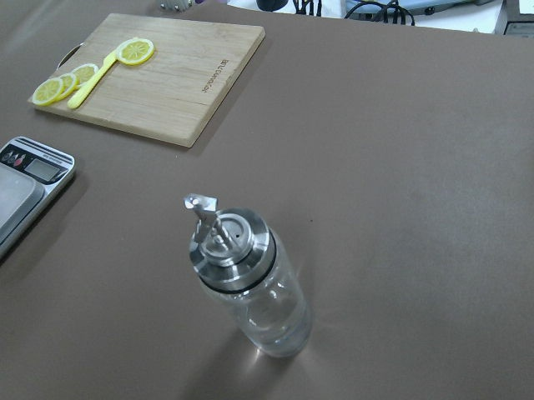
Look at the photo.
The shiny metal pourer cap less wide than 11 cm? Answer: Yep.
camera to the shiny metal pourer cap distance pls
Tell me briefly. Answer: Looks like 22.2 cm.
